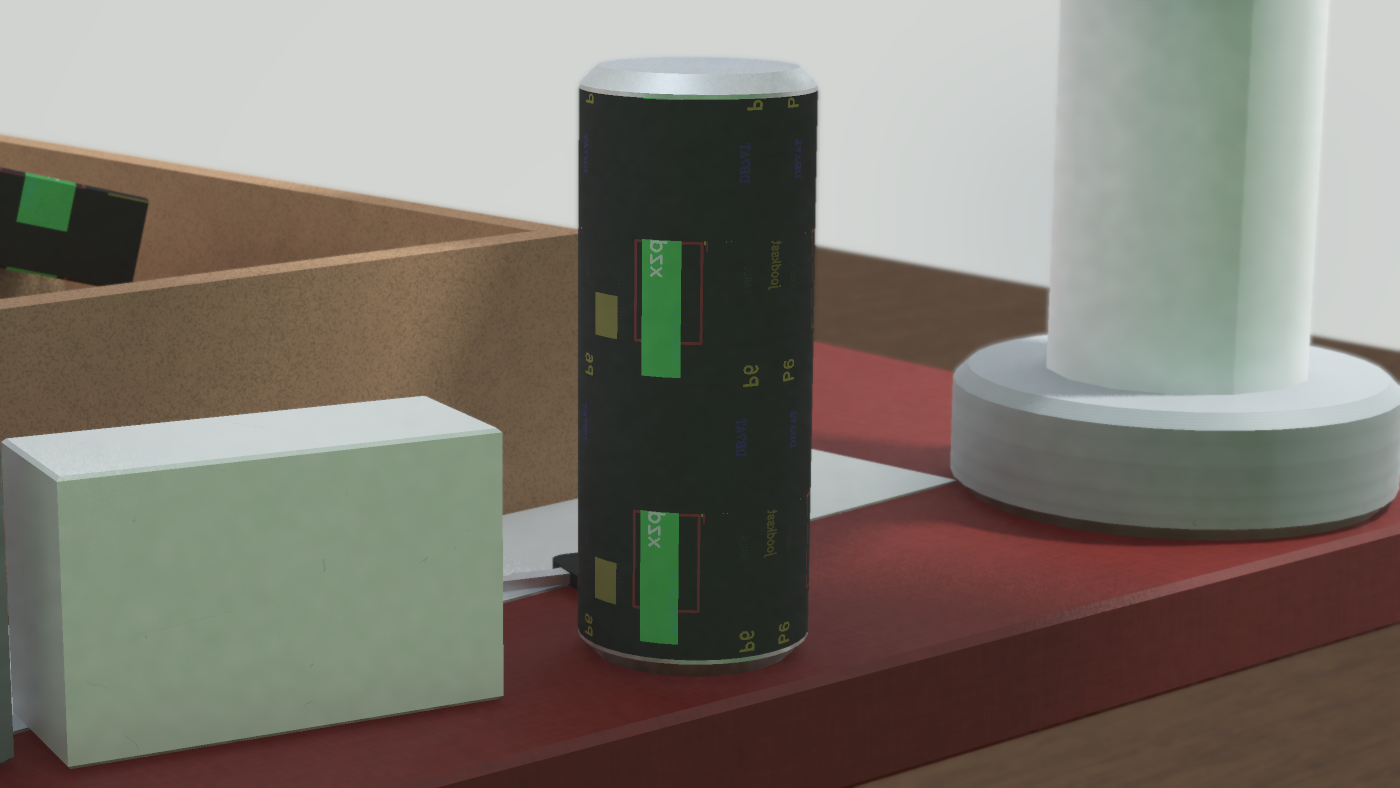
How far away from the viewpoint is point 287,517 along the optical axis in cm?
55.2

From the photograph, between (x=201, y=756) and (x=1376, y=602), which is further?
(x=1376, y=602)

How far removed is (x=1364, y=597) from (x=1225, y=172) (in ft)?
0.40

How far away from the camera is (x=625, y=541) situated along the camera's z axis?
0.60 metres

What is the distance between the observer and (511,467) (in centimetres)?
74.1

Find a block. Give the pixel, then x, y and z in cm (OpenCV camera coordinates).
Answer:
(251,575), at (-9.1, 3.7, 55.1)

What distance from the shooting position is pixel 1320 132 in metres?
0.75

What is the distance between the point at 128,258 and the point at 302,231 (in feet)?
0.25

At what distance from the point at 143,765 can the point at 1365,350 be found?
209.14 inches

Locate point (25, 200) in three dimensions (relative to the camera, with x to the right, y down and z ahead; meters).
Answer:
(-0.185, -0.053, 0.743)

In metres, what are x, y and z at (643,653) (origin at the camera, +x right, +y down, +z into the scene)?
(-0.013, 0.058, 0.602)

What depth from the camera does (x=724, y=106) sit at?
0.57 meters

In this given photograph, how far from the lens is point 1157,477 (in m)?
0.72

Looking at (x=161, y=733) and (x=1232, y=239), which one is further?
(x=1232, y=239)

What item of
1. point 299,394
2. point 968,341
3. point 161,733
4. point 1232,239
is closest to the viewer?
point 161,733

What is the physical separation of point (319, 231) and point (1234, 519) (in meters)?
0.29

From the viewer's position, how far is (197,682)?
1.802ft

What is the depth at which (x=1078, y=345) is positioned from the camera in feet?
2.48
